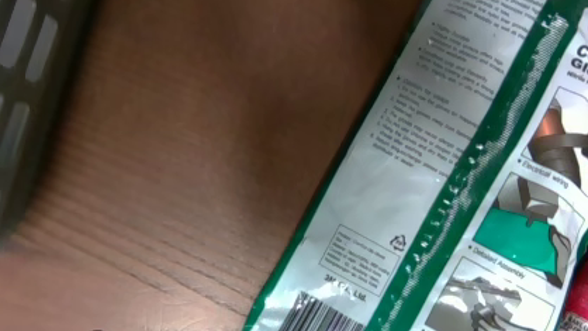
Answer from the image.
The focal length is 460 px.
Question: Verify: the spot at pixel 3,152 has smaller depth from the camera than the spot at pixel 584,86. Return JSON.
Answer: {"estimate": true}

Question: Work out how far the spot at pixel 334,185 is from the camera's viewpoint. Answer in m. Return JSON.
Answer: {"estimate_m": 0.230}

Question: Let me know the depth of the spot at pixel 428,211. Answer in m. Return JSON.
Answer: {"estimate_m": 0.225}

